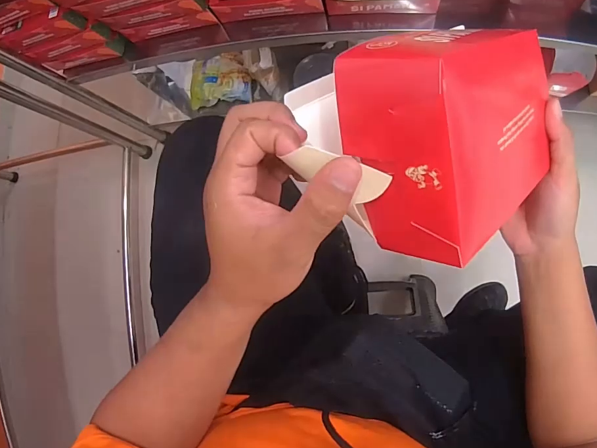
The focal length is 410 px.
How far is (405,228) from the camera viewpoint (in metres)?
0.22

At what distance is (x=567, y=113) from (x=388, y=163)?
3.344 ft

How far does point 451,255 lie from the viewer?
20.0 cm

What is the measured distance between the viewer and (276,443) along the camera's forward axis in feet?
0.99

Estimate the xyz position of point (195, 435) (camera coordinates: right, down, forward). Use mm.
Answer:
(-96, 190, 324)

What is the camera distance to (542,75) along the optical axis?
0.840ft

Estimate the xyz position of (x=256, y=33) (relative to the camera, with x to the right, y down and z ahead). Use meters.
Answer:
(-0.076, -0.331, 0.650)

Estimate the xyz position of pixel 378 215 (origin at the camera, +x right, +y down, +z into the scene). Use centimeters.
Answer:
(4.6, -0.5, 23.1)

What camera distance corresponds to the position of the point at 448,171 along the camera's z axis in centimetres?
18.0

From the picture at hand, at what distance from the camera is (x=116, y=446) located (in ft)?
0.88

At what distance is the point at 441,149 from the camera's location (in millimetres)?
176

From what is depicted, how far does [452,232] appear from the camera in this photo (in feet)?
0.64

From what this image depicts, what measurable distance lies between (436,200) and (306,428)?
230mm

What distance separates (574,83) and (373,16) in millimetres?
549

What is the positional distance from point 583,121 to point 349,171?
42.47 inches

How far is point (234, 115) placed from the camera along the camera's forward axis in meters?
0.25
